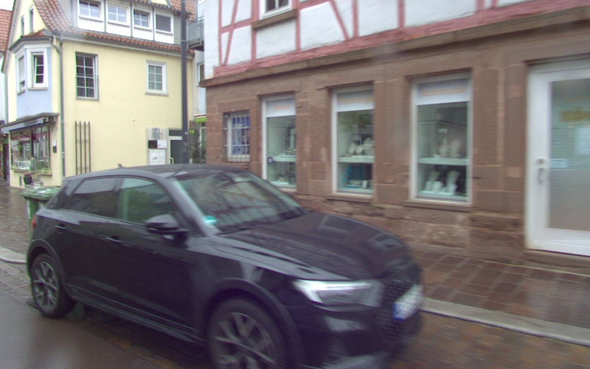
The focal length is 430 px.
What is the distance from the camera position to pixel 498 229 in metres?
5.61

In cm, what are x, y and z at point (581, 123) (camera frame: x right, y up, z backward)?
(332, 71, -539)

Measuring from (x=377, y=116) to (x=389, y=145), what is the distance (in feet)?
1.51

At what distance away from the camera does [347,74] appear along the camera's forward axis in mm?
6830

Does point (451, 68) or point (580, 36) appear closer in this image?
point (580, 36)

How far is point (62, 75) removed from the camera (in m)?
16.0

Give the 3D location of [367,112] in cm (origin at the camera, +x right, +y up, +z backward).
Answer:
(126, 124, -766)

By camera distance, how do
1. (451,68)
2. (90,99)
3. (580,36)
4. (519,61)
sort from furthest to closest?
(90,99) → (451,68) → (519,61) → (580,36)

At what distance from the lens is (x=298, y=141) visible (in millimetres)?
7472

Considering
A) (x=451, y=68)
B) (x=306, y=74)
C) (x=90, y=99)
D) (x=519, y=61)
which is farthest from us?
(x=90, y=99)

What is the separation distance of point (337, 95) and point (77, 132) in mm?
13428

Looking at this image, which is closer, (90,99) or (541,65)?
(541,65)

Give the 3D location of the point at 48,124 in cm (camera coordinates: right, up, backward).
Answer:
(-1015, 240, -1646)

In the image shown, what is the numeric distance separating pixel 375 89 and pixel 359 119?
972 millimetres

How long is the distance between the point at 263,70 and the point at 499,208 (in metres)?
4.46

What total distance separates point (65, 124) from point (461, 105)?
15.1 meters

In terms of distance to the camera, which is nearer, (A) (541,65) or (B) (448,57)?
(A) (541,65)

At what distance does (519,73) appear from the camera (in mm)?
5365

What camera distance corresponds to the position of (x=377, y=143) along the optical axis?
674 cm

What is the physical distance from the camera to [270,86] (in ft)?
25.7

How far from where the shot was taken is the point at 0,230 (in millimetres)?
9059

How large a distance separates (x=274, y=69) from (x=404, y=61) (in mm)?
2413

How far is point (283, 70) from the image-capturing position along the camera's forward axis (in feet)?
24.7
